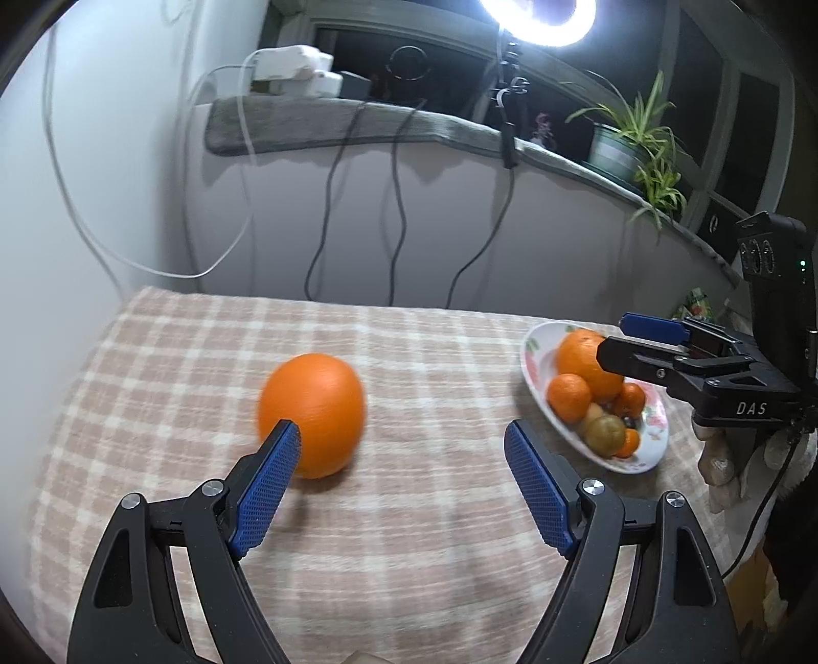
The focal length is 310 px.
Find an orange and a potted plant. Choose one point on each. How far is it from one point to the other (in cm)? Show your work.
Orange: at (316, 390), depth ≈ 16.1 cm
Potted plant: at (626, 144), depth ≈ 41.4 cm
Difference across the image ≈ 64.4 cm
Depth difference = 41.4 - 16.1 = 25.3 cm
Straight-line distance = √(difference across the image² + depth difference²) = √(64.4² + 25.3²) = 69.2 cm
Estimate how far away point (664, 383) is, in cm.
11.4
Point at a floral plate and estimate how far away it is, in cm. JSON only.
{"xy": [538, 351], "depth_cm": 27.8}
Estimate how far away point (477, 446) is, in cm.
21.8
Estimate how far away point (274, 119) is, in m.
0.305
